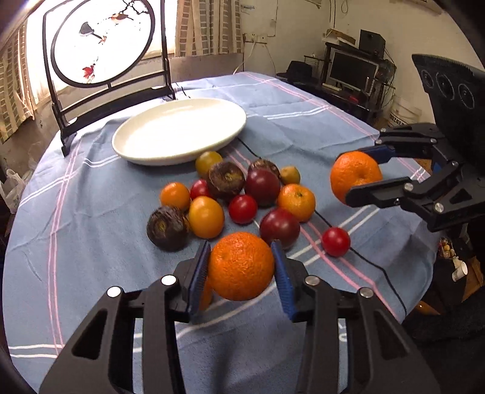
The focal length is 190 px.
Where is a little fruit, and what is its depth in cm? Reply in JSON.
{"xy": [263, 185], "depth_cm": 19.5}
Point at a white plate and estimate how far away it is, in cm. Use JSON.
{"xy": [174, 131], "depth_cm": 32.8}
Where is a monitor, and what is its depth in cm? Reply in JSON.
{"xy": [349, 70], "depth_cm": 102.2}
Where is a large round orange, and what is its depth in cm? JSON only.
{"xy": [241, 262], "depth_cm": 9.7}
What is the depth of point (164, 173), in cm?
25.2
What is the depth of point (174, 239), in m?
0.163
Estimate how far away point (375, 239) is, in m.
0.174
